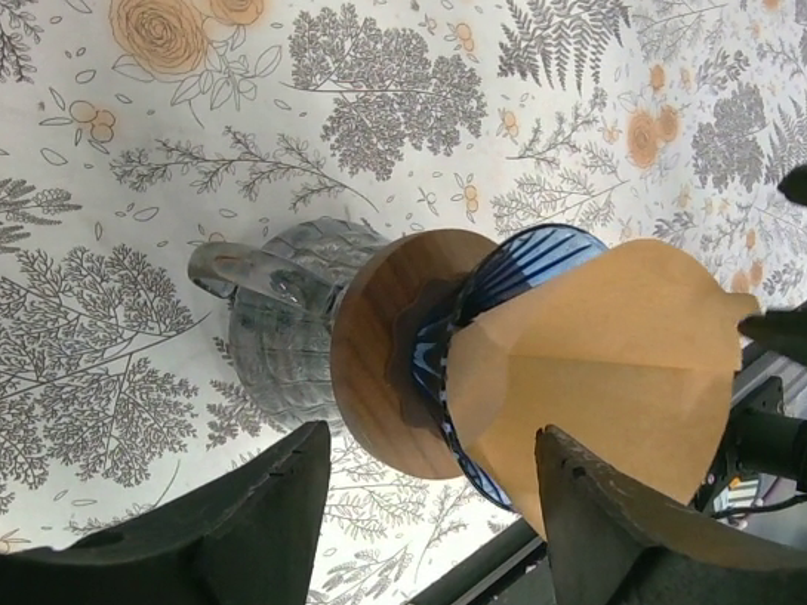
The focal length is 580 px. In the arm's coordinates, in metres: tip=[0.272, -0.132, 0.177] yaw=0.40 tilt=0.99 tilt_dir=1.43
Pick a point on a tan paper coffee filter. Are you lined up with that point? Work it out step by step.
Tan paper coffee filter: at (598, 363)
Spot straight below the gripper: (222, 379)
Offset right in the picture ~ 0.051 m
Offset up in the picture ~ 0.019 m
Picture right, in the arm's axes = (cos(yaw), sin(yaw)) = (cos(0.40), sin(0.40)) = (0.921, 0.389)
Picture up, in the arm's axes = (-sin(yaw), cos(yaw)) = (-0.389, 0.921)
Move = offset right * picture right + offset up * picture up = 0.051 * (0.921, 0.389) + 0.019 * (-0.389, 0.921) = (0.040, 0.037) m
Target = tip + move = (0.272, -0.132) + (0.040, 0.037) = (0.312, -0.095) m
Length of the move = sqrt(0.040**2 + 0.037**2) = 0.054 m
Lined up (within 0.02 m)? 0.054 >= 0.02, so no
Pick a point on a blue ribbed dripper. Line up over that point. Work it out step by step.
Blue ribbed dripper: at (533, 255)
Spot straight below the gripper: (222, 379)
Offset right in the picture ~ 0.052 m
Offset up in the picture ~ 0.052 m
Picture right, in the arm's axes = (cos(yaw), sin(yaw)) = (cos(0.40), sin(0.40)) = (0.921, 0.389)
Picture up, in the arm's axes = (-sin(yaw), cos(yaw)) = (-0.389, 0.921)
Move = offset right * picture right + offset up * picture up = 0.052 * (0.921, 0.389) + 0.052 * (-0.389, 0.921) = (0.028, 0.068) m
Target = tip + move = (0.272, -0.132) + (0.028, 0.068) = (0.300, -0.064) m
Length of the move = sqrt(0.028**2 + 0.068**2) = 0.074 m
Lined up to begin with (within 0.02 m)? 0.074 >= 0.02, so no
